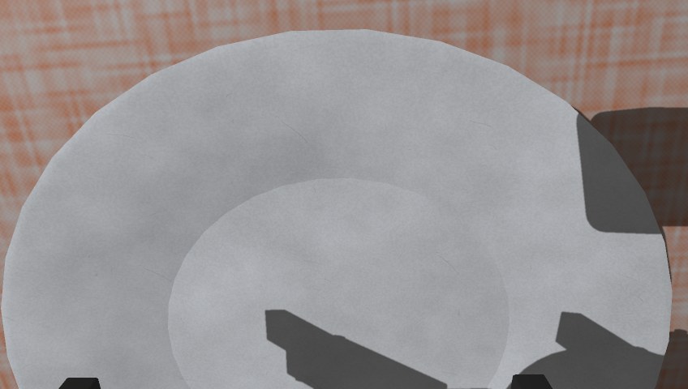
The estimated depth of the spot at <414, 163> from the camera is 16.9 centimetres.
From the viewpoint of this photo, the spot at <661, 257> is 16.5 centimetres away.
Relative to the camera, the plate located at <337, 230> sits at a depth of 18.3 centimetres.
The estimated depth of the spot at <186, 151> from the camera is 16.0 centimetres.
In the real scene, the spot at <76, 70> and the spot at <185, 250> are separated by 7.4 centimetres, point to point.
